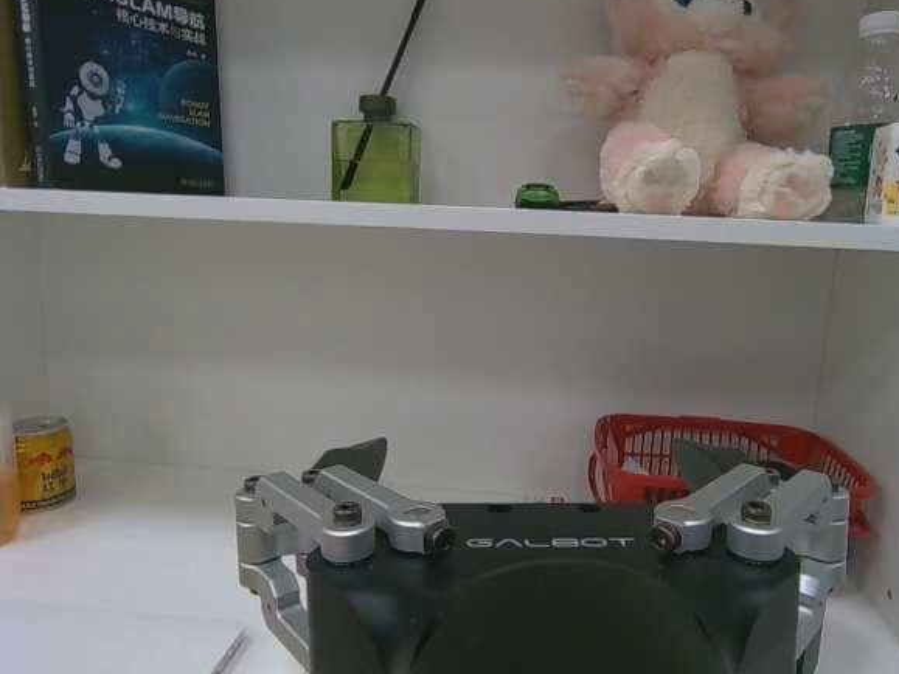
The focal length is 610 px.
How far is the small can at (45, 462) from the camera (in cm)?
65.9
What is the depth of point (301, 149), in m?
0.682
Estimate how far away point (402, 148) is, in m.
0.635
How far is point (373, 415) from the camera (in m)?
0.725
